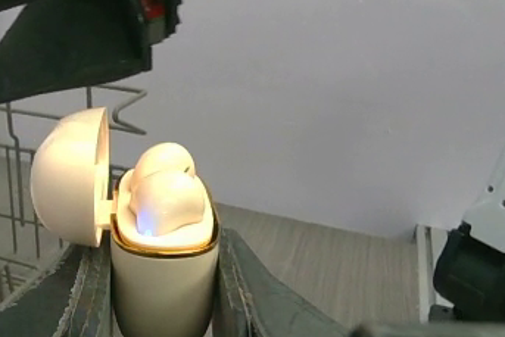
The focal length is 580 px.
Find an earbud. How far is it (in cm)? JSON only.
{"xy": [168, 200], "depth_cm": 11.6}
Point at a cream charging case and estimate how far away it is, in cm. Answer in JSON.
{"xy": [165, 274], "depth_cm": 11.1}
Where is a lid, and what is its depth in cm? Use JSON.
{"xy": [69, 175], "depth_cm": 11.0}
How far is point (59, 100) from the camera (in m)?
0.934
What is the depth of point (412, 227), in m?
0.821
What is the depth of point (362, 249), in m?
0.757
